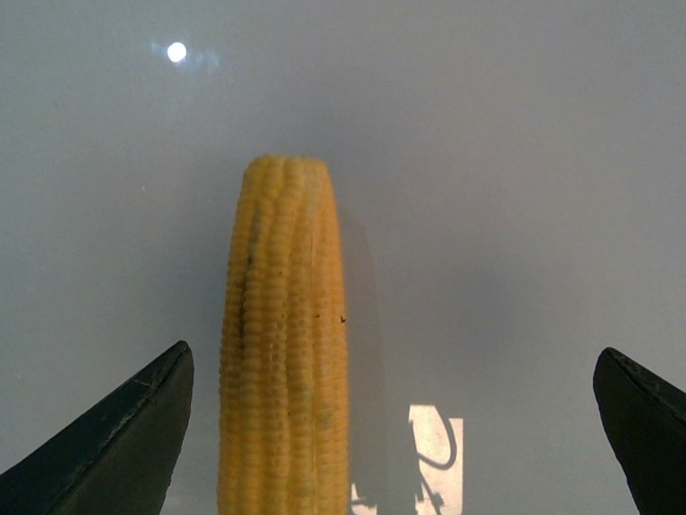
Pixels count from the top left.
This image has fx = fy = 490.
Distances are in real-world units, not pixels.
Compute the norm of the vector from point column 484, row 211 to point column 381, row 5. 12.0cm
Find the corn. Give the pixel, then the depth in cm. column 282, row 370, 16.9cm
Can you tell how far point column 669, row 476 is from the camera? 8.0cm
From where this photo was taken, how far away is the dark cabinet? No dark cabinet in this image
